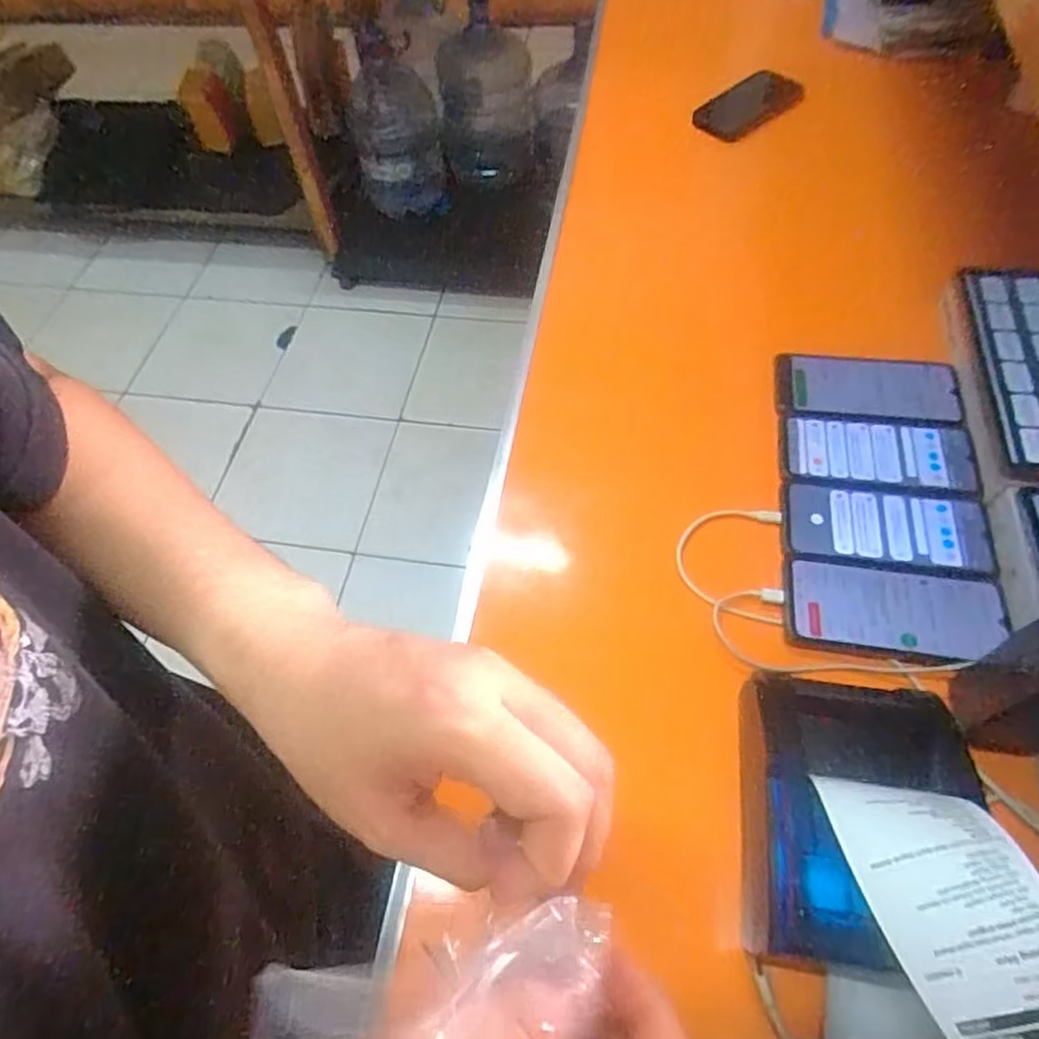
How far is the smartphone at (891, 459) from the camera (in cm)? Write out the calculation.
Opposite edges: (780, 446), (975, 461)
True size parallel to the image plane ≈ 17.4 cm
Size in pixels = √((975 − 780)² + (461 − 446)²) = 196 px
Focal length ≈ 690 px
Depth = focal length × true size ÷ size in pixels = 690 × 17.4 ÷ 196 = 61.3 cm
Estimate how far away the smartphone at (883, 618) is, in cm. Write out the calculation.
Opposite edges: (785, 602), (1009, 628)
True size parallel to the image plane ≈ 17.5 cm
Size in pixels = √((1009 − 785)² + (628 − 602)²) = 226 px
Depth = focal length × true size ÷ size in pixels = 690 × 17.5 ÷ 226 = 53.4 cm
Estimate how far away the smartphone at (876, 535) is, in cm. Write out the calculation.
Opposite edges: (784, 519), (990, 539)
True size parallel to the image plane ≈ 17.3 cm
Size in pixels = √((990 − 784)² + (539 − 519)²) = 207 px
Depth = focal length × true size ÷ size in pixels = 690 × 17.3 ÷ 207 = 57.7 cm
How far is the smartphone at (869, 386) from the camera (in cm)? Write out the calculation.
Opposite edges: (775, 381), (960, 395)
True size parallel to the image plane ≈ 17.4 cm
Size in pixels = √((960 − 775)² + (395 − 381)²) = 186 px
Depth = focal length × true size ÷ size in pixels = 690 × 17.4 ÷ 186 = 64.5 cm
